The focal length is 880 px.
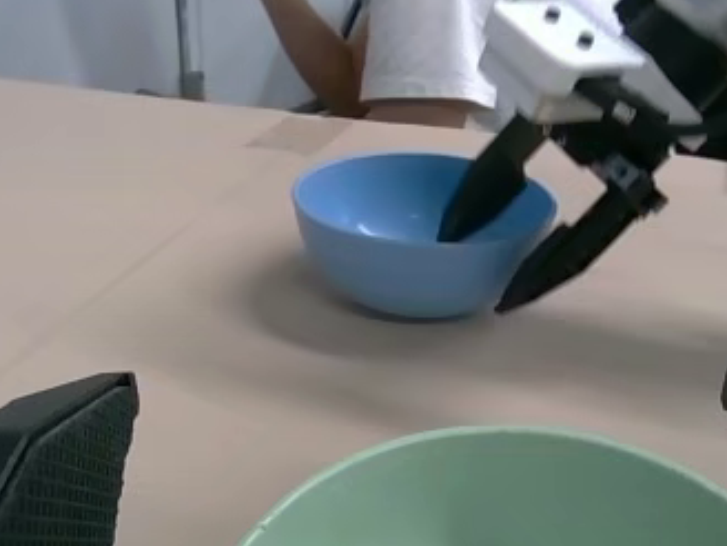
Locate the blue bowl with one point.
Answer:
[422, 225]

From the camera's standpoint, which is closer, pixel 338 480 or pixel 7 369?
pixel 338 480

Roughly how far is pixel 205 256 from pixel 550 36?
0.839ft

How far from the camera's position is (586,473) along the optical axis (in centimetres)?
24.3

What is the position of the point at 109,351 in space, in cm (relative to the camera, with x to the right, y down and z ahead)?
(-12.2, 3.8, 41.9)

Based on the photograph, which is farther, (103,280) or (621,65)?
(103,280)

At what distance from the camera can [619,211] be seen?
1.239ft

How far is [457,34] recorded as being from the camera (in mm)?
922

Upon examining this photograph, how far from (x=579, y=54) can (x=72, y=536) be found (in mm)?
299

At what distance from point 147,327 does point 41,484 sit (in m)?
0.379

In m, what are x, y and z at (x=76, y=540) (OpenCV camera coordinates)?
(-0.027, 0.025, 0.080)

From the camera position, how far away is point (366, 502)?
0.788 feet

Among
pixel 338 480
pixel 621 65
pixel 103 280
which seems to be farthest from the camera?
pixel 103 280

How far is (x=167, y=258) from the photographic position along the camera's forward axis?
51.9 cm

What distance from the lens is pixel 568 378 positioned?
40.8 centimetres

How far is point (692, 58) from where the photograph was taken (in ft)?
1.160

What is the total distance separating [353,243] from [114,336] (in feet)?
0.419

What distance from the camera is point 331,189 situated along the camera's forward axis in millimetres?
506
